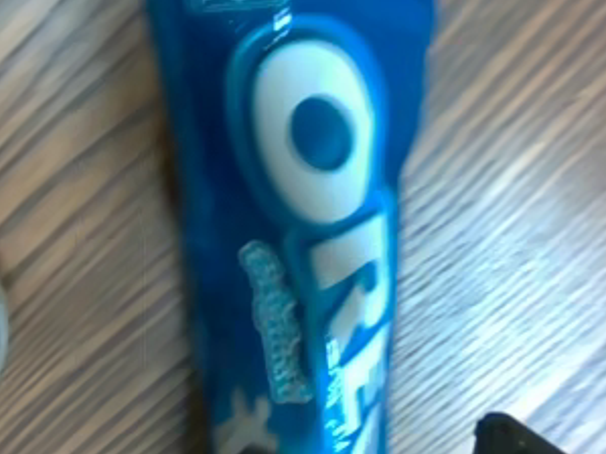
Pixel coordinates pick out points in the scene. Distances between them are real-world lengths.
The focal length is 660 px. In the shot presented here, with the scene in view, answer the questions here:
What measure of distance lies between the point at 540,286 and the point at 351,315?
0.240ft

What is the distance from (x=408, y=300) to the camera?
168 mm

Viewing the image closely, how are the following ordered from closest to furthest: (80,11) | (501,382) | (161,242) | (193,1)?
1. (193,1)
2. (80,11)
3. (161,242)
4. (501,382)

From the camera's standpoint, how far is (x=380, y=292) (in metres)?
0.121

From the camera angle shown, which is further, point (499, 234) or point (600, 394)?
point (600, 394)

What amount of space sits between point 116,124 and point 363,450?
84 millimetres

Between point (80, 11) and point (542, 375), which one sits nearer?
point (80, 11)

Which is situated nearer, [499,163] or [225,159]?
[225,159]

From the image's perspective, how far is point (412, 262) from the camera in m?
0.164

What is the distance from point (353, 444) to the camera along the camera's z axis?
0.128 meters

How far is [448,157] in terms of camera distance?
0.156m

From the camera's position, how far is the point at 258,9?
4.04 inches

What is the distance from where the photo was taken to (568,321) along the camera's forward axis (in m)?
0.177

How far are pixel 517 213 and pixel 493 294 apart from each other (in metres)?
0.021

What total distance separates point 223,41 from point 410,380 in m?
0.107

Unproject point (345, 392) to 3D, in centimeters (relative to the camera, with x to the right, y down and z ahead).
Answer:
(0.7, 3.0, 12.3)

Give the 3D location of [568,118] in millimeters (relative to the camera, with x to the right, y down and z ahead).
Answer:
(59, -24, 157)

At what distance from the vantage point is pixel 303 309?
11.8 centimetres

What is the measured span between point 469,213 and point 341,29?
0.072 metres

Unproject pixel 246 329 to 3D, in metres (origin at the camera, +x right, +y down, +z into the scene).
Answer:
(-0.011, 0.019, 0.126)

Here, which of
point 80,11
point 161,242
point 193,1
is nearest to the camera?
point 193,1

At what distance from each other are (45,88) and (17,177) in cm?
2.1

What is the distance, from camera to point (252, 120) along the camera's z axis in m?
0.107
